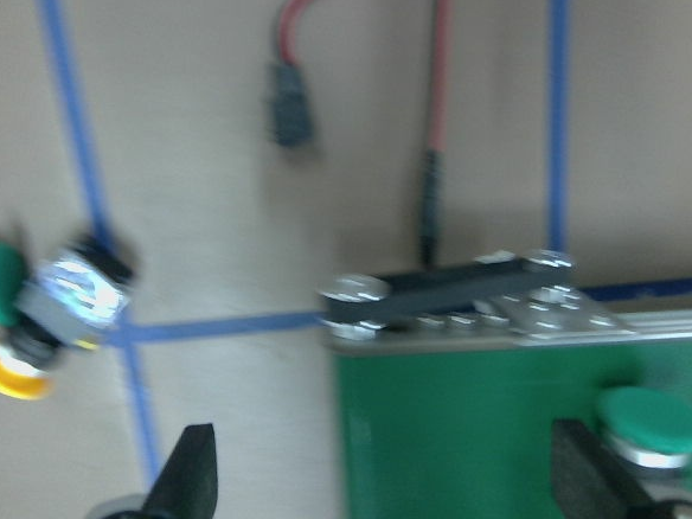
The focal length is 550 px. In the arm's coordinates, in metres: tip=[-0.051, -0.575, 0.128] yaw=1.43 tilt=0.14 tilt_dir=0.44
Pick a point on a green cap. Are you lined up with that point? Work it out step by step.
Green cap: pixel (653, 418)
Going straight down, the gripper lands at: (354, 337)
Error right in the image: about 0.128 m
Error up in the image: about -0.041 m
Image right, in the arm's axes = (cos(yaw), sin(yaw)) = (cos(1.43), sin(1.43)) = (0.140, 0.990)
Image up, in the arm's axes = (-sin(yaw), cos(yaw)) = (-0.990, 0.140)
Move = error right * image right + error up * image up = 0.128 * (0.140, 0.990) + (-0.041) * (-0.990, 0.140) = (0.059, 0.121) m
New position = tip + move = (-0.051, -0.575) + (0.059, 0.121) = (0.008, -0.454) m
Length of the move = sqrt(0.059^2 + 0.121^2) = 0.135 m
Lined up (within 0.02 m)? 0.135 >= 0.02, so no
